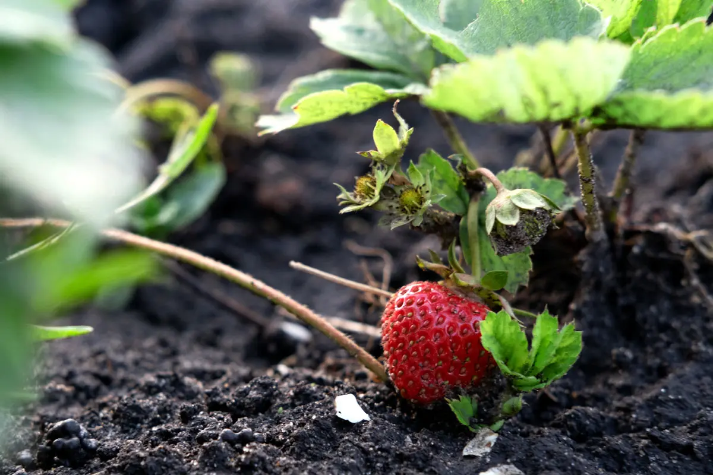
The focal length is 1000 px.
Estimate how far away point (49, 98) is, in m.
0.200
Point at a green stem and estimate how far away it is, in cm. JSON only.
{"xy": [587, 186], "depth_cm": 27.4}
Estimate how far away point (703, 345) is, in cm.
30.1
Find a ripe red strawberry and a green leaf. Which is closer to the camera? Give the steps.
Ripe red strawberry: at (432, 340), depth ≈ 26.2 cm
Green leaf: at (530, 81), depth ≈ 22.7 cm
Comparison: 22.7 < 26.2
Answer: green leaf
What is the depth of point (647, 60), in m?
0.244
